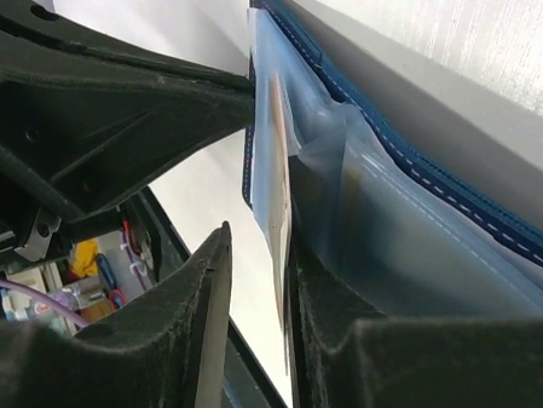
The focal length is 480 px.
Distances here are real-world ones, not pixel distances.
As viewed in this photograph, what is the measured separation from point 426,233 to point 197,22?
0.161m

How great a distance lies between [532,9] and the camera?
87mm

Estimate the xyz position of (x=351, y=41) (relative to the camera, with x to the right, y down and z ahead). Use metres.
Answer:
(0.023, -0.046, 0.132)

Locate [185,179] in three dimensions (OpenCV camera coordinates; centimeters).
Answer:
(-5.7, -1.6, 31.4)

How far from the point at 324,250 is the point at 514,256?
0.056 meters

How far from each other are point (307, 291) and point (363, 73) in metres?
0.069

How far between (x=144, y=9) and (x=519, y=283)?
0.262 m

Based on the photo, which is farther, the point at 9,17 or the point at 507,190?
the point at 9,17

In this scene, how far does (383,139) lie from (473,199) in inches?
1.01

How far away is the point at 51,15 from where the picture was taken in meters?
0.162

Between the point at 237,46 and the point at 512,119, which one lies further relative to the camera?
the point at 237,46

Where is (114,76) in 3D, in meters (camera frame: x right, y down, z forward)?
(-0.052, -0.042, 0.155)

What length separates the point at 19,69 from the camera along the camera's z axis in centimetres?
13.9

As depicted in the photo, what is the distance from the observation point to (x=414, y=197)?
0.109 metres

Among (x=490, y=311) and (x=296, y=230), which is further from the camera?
(x=296, y=230)

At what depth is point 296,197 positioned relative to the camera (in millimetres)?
141

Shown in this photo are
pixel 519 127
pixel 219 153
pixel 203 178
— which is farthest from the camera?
pixel 203 178

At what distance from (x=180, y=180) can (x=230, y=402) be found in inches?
7.40

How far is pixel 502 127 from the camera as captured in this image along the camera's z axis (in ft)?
0.330

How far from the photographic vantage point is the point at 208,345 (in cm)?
9.4

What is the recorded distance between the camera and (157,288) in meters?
0.098

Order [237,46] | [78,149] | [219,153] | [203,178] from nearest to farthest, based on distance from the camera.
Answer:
[78,149] → [237,46] → [219,153] → [203,178]

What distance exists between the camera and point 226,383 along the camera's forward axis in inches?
15.08
